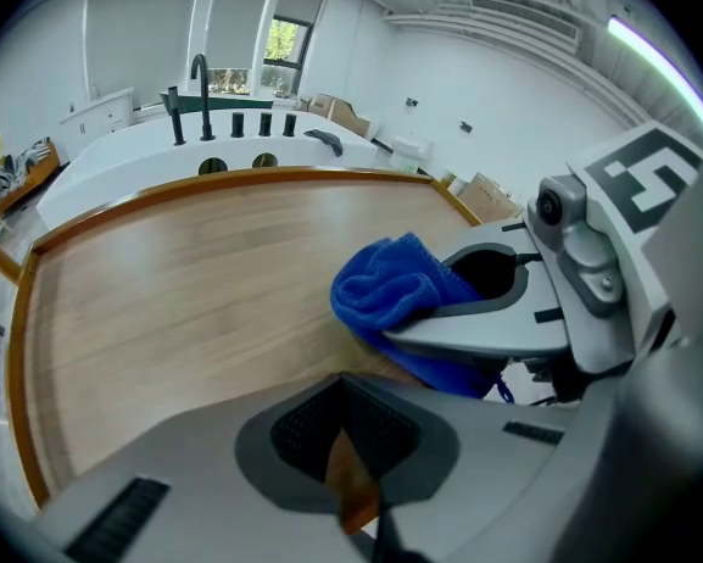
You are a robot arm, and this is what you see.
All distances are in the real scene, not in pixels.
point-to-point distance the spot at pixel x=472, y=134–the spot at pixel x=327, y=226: 3.39 m.
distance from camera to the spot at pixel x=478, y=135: 2.02 m.
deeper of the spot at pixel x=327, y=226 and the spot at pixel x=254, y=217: The spot at pixel x=327, y=226.
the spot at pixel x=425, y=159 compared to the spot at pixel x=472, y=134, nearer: The spot at pixel x=472, y=134.
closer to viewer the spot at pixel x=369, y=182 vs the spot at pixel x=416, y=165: The spot at pixel x=369, y=182.
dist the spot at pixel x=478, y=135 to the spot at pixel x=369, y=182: 3.23 m.
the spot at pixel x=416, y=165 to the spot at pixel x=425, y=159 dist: 0.32 m.
